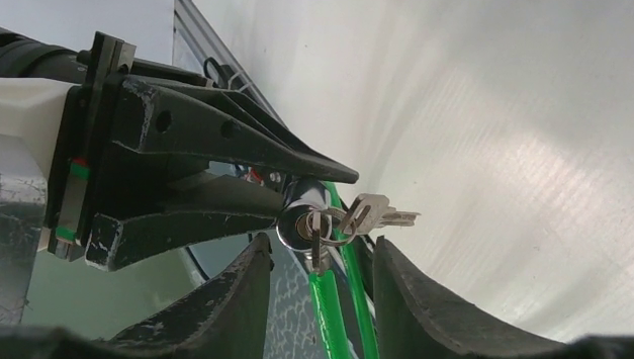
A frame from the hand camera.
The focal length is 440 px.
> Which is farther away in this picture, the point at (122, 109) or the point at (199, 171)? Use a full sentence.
Seen from the camera, of the point at (122, 109) and the point at (199, 171) the further one is the point at (199, 171).
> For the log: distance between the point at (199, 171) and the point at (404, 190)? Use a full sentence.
The distance of the point at (199, 171) from the point at (404, 190) is about 18 cm.
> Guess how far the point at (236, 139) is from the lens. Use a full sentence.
The range from the camera to the point at (236, 139) is 18 cm.
